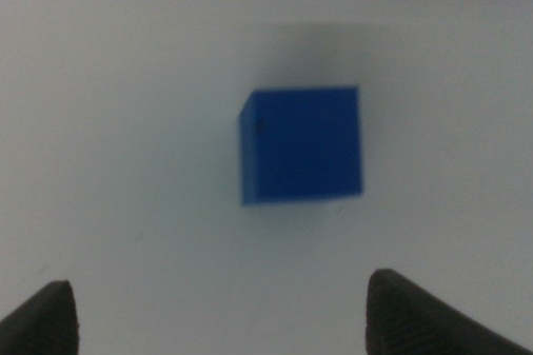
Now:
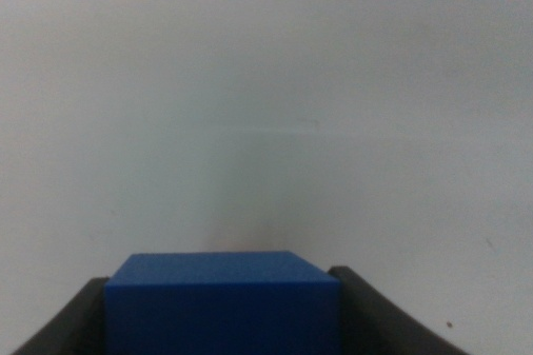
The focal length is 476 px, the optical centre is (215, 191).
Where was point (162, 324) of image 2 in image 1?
moved
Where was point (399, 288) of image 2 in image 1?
out of view
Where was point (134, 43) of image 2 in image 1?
[490, 179]
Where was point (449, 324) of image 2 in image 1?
out of view
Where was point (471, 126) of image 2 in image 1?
out of view
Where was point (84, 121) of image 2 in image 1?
[447, 277]
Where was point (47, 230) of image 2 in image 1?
out of view
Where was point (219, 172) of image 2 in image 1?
out of view
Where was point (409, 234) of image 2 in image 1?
out of view
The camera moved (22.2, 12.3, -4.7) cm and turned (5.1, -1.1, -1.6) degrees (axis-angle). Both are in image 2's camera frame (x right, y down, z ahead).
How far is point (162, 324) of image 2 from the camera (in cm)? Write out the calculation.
In image 1: it moved, so can't triangulate
Estimated depth ≈ 10.7 cm
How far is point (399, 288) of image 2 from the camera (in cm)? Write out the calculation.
In image 1: out of view, so can't triangulate
Estimated depth ≈ 30.1 cm
